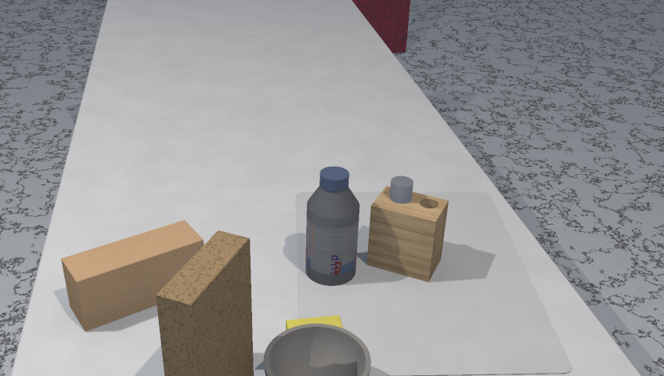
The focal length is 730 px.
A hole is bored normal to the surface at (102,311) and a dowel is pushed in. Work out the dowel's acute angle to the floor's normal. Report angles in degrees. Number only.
90
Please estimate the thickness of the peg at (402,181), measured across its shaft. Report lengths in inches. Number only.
1
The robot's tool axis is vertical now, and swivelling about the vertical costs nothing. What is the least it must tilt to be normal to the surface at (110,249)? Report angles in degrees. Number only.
0
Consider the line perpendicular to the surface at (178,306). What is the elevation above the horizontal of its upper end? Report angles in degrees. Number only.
0
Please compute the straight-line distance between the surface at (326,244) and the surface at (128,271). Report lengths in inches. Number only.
8
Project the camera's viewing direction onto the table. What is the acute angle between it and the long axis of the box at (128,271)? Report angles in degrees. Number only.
54
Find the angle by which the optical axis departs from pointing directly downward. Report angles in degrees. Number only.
60
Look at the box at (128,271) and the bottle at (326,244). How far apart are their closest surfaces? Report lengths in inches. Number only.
4
